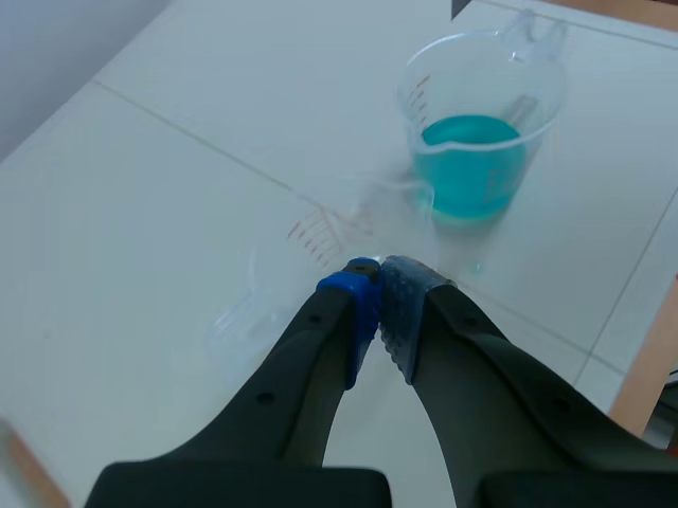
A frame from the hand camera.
Please determine how far apart pixel <117, 140> and pixel <445, 158> are. Report lengths in metres. Answer in JSON.
Answer:
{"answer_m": 0.32}
How much farther from the camera is pixel <375, 48> than pixel <345, 379> in metres? Answer in JSON.
Answer:
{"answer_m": 0.28}
What's the range from the camera to pixel <117, 140> in metres? Answer in JSON.
Answer:
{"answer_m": 0.40}
From the camera, how far is pixel <33, 50> in metres? Answer in JSON.
Answer:
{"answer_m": 0.47}
Can you measure pixel <33, 50> to pixel <345, 379> in metres? Answer in JSON.
Answer:
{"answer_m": 0.57}
Distance of pixel <413, 151> from the lens in metres? Answer in JSON.
Answer:
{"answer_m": 0.27}
If I'm looking through this camera, how far away is pixel <445, 158> in metres? Answer in JSON.
Answer:
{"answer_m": 0.25}
Could you estimate how far pixel <372, 387> is from the camera in metres? Answer in JSON.
Answer:
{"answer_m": 0.26}
